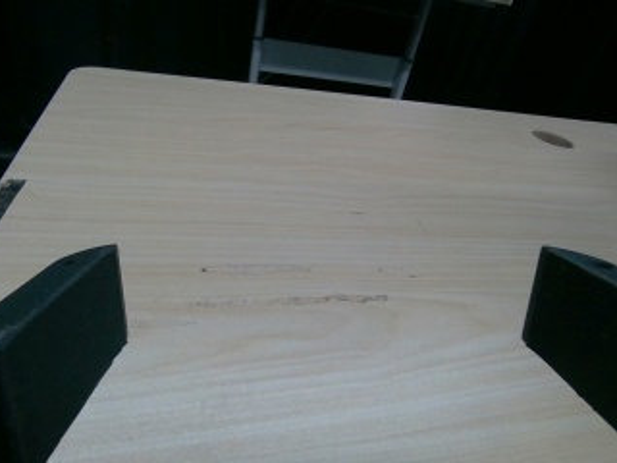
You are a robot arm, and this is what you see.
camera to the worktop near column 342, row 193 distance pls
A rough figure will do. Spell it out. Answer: Thirteen inches.
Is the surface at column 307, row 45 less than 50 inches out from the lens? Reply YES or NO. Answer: NO.
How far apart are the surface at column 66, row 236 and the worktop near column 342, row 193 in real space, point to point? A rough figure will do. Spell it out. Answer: Seven inches.
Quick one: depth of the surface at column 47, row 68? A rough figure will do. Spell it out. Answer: Forty-eight inches.
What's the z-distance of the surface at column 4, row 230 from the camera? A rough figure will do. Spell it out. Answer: Nine inches.
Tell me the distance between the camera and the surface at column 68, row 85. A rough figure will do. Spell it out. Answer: Sixteen inches.
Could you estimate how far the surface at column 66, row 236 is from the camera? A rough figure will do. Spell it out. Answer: Nine inches.
